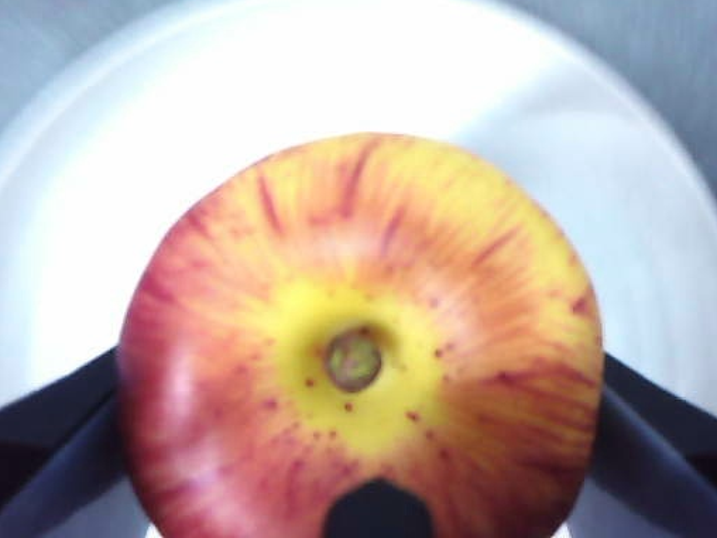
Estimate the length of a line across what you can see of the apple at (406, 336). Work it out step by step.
True size: about 6.9 cm
Edges: (122, 336), (600, 336)
Size in the image = 600 - 122 = 478 px
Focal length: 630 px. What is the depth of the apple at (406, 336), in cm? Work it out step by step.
Distance from the camera = focal length * true size / size in the image = 630 * 6.9 / 478 = 9.1 cm
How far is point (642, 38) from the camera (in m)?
0.193
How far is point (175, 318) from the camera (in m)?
0.088
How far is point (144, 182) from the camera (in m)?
0.183
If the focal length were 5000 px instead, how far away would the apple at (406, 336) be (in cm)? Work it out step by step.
Distance from the camera = focal length * true size / size in the image = 5000 * 6.9 / 478 = 72.2 cm
